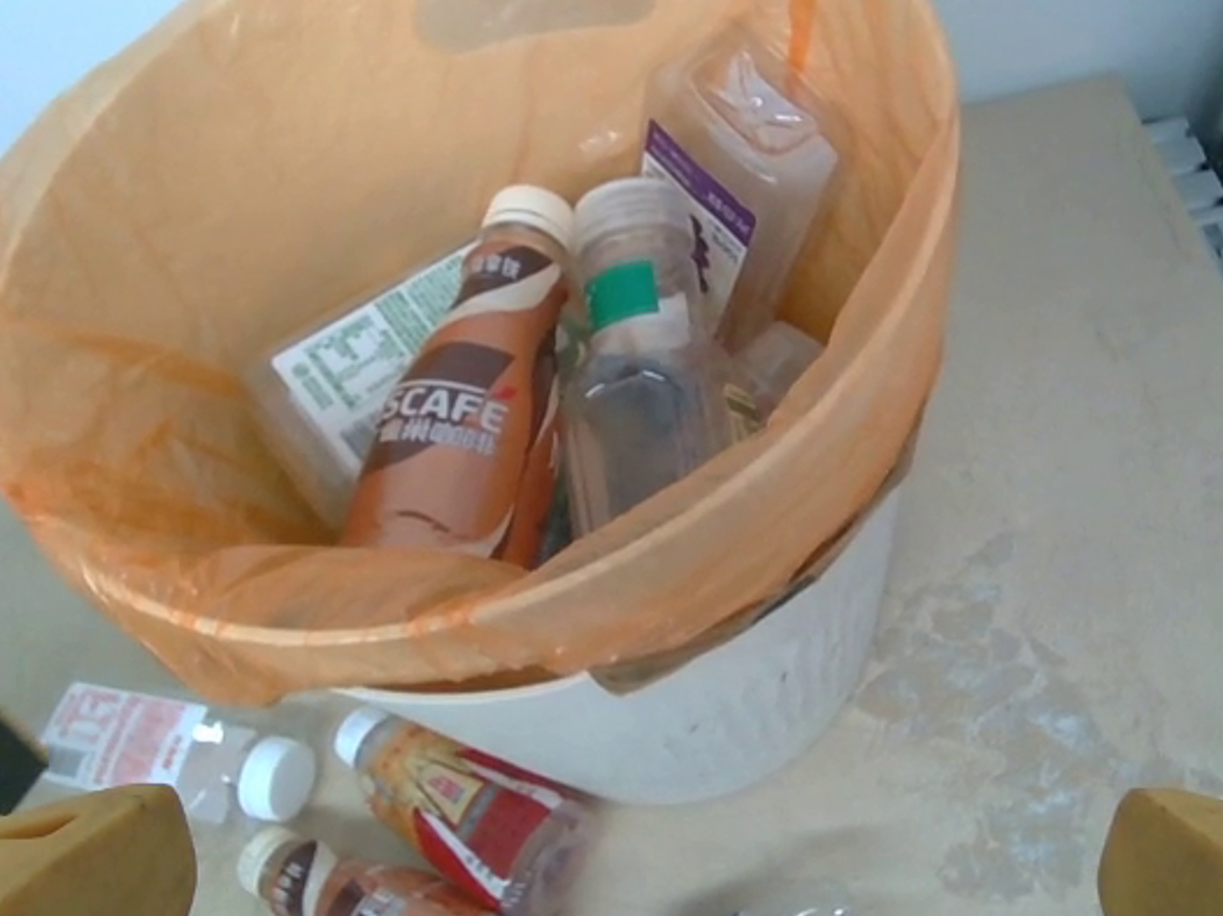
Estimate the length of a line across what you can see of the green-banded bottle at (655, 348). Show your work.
Physical size: about 4.4 cm
Edge pixels: (578, 361), (713, 340)
Size in the image = sqrt((713 - 578)^2 + (361 - 340)^2) = 137 px
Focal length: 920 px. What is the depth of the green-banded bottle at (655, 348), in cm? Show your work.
Distance from the camera = focal length * physical size / size in the image = 920 * 4.4 / 137 = 29.5 cm
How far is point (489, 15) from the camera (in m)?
0.33
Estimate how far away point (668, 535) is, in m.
0.17
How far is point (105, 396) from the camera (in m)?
0.27
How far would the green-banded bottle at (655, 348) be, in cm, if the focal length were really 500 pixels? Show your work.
Distance from the camera = focal length * physical size / size in the image = 500 * 4.4 / 137 = 16.1 cm
